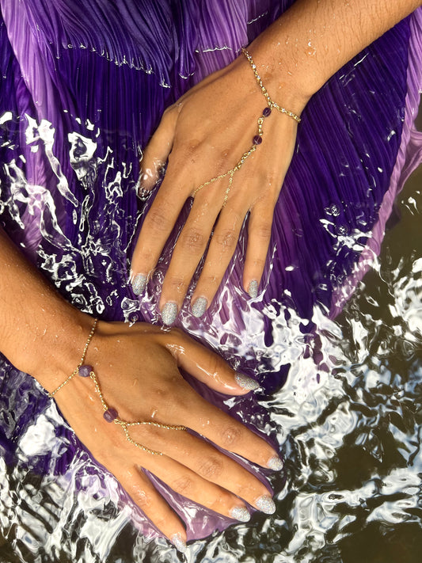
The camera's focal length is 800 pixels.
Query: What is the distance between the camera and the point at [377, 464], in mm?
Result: approx. 519 mm
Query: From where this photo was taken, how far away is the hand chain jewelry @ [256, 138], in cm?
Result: approx. 51.5 cm
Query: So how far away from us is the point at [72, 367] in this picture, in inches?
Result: approx. 19.9 in
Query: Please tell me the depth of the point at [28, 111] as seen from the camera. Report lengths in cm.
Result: approx. 50.9 cm
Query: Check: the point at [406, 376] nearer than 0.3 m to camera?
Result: no
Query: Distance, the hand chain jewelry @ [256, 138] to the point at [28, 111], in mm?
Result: approx. 147 mm
